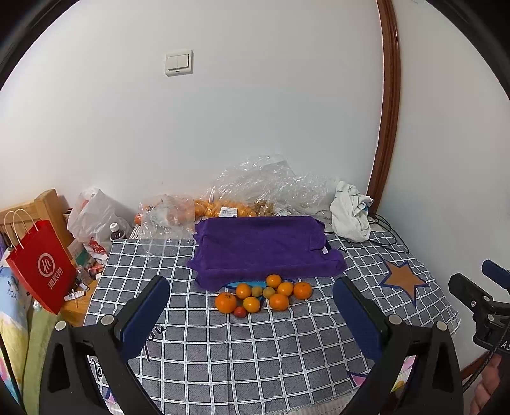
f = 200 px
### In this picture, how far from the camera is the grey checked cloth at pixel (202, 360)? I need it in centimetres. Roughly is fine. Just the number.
27

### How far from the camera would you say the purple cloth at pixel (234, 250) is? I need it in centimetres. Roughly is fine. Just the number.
51

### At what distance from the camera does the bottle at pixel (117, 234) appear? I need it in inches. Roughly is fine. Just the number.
21

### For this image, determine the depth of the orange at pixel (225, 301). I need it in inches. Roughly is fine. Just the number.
14

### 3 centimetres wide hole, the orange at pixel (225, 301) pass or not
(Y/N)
N

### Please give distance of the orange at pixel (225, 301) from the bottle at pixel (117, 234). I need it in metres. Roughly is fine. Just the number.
0.44

